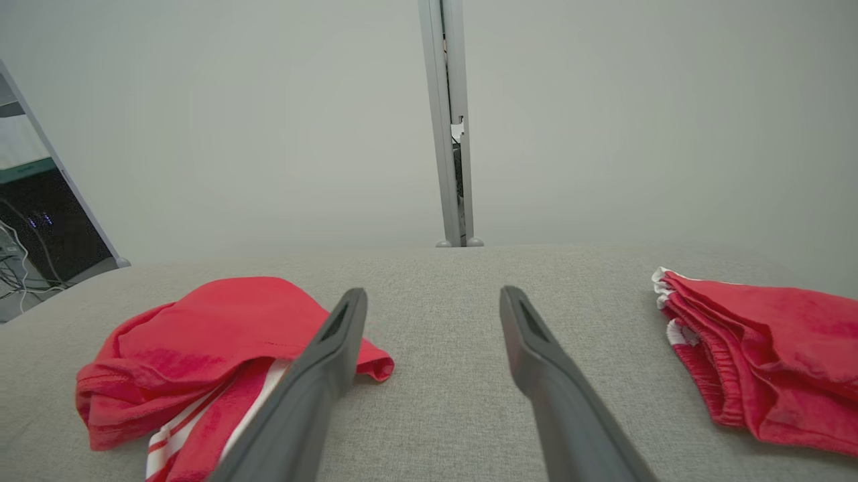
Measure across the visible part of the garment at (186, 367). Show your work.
True span ≈ 14.0 cm
Endpoints: (132, 439), (254, 278)
Span in the image = √((254 - 132)² + (439 - 278)²) = 202 px
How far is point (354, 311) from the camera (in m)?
0.092
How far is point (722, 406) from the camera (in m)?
0.203
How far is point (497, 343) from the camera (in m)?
0.278
